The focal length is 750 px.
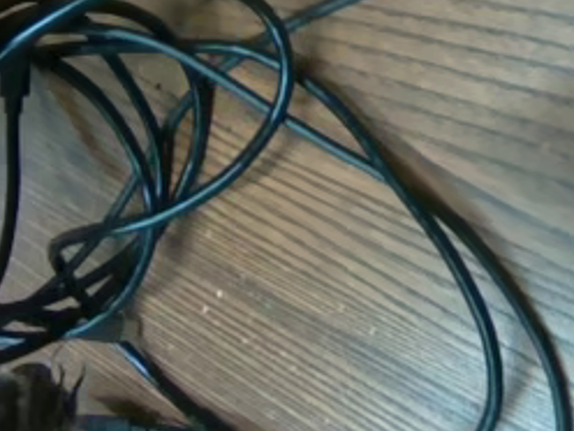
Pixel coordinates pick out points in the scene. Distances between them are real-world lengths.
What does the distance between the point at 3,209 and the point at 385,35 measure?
8.05 inches

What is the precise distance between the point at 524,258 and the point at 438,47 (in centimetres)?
6.6

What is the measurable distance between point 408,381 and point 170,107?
0.419ft

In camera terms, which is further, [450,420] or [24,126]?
[24,126]

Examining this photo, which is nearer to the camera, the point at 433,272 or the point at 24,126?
the point at 433,272

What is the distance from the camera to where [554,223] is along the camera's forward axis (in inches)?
8.02

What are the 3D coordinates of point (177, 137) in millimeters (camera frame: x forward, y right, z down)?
(282, -39, -29)

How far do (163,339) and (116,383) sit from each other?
0.040 m

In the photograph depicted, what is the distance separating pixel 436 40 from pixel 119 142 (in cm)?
14.1

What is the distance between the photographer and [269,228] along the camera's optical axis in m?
0.267

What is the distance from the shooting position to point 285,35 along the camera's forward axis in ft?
0.756

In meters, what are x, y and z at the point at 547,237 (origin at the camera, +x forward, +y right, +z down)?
(0.206, 0.074, 0.007)

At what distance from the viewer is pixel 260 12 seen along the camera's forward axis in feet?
0.765

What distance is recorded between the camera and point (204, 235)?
28.7cm

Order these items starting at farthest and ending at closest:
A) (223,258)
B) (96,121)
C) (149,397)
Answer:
1. (149,397)
2. (96,121)
3. (223,258)

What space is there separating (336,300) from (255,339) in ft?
0.137

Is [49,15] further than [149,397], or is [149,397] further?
[149,397]

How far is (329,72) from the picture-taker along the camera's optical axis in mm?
235

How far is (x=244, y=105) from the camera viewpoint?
259 millimetres

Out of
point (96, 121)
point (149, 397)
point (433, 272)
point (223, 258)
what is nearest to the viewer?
point (433, 272)

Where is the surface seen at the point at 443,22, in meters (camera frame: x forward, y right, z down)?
(0.207, 0.045, -0.055)

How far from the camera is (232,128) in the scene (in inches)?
10.43

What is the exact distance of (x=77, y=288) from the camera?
29.3 centimetres
